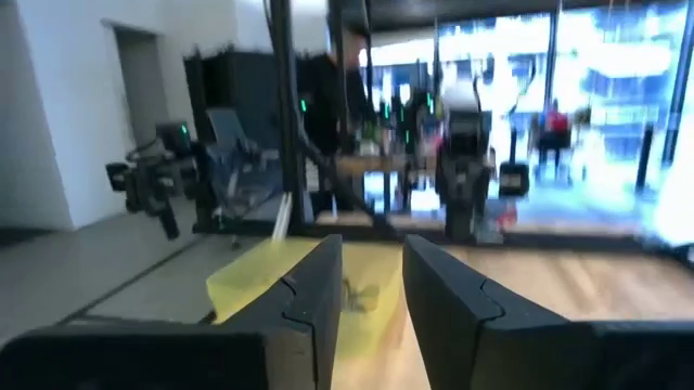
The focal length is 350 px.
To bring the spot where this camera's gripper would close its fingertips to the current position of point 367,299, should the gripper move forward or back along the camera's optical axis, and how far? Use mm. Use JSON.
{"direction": "forward", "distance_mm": 443}

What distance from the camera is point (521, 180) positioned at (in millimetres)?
524

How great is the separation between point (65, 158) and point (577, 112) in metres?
4.807

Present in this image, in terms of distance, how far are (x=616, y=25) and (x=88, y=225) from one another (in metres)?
5.627

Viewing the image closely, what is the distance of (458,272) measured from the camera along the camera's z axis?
0.258ft

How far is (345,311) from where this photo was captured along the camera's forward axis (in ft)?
1.713

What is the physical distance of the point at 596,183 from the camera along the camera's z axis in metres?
3.408

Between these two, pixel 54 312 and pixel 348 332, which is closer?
pixel 348 332

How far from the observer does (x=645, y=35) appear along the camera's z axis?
335.3 cm

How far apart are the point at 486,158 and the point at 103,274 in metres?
2.868

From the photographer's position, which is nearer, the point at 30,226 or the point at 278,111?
the point at 278,111

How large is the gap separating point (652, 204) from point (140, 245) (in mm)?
4289

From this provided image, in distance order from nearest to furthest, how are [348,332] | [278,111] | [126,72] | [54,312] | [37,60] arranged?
[348,332]
[278,111]
[54,312]
[37,60]
[126,72]

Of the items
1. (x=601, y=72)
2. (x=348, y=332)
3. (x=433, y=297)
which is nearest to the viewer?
(x=433, y=297)

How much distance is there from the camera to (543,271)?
23.92 inches

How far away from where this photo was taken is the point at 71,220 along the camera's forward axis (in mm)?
3506

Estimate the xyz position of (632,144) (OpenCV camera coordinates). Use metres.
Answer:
(2.891, -0.504, 3.497)

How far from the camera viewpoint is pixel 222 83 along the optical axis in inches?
109.44

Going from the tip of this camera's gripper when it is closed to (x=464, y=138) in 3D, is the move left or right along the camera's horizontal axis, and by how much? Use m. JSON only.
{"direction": "right", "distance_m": 0.177}

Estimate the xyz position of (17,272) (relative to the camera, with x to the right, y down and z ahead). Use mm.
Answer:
(-2489, 593, 2652)

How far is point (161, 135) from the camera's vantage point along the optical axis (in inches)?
29.88

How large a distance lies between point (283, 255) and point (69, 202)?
3822mm

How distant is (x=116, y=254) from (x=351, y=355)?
314.0cm

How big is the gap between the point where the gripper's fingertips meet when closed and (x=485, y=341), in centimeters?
5.3

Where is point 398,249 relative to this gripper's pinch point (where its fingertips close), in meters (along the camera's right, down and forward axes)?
(0.099, 0.095, 0.617)

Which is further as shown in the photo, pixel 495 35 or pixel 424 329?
pixel 495 35

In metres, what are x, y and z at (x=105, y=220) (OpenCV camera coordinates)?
(-2.608, 0.281, 3.803)
